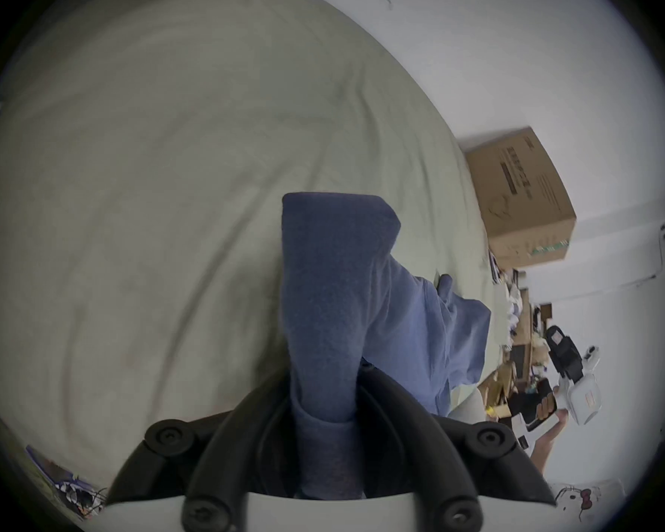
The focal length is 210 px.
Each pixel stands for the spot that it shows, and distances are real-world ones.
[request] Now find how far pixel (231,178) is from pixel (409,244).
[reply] ~220 mm
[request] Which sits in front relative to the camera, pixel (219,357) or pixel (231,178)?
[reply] The nearer one is pixel (219,357).
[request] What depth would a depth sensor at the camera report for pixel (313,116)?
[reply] It's roughly 188 mm from the lens.
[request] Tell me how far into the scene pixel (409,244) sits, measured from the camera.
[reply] Close to 264 mm.
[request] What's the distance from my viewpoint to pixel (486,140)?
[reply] I'd estimate 890 mm.
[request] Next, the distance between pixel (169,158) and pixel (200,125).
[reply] It's about 36 mm.
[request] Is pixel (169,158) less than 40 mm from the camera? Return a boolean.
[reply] False
